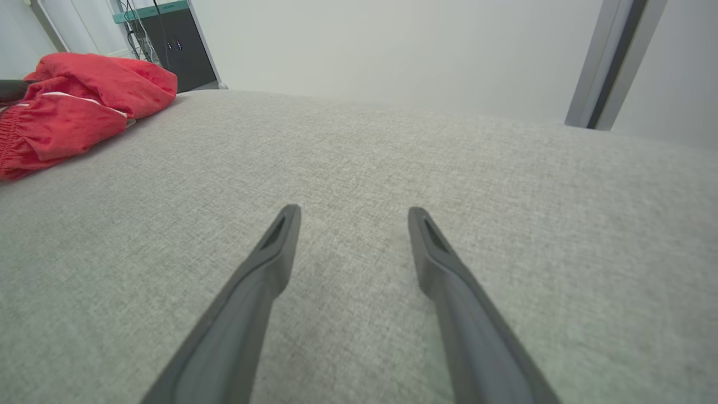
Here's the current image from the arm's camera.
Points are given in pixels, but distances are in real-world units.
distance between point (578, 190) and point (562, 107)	40.0 cm.
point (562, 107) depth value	43.6 cm.
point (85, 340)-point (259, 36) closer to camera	Point (85, 340).
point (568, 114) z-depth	43.7 cm.
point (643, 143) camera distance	16.7 cm.
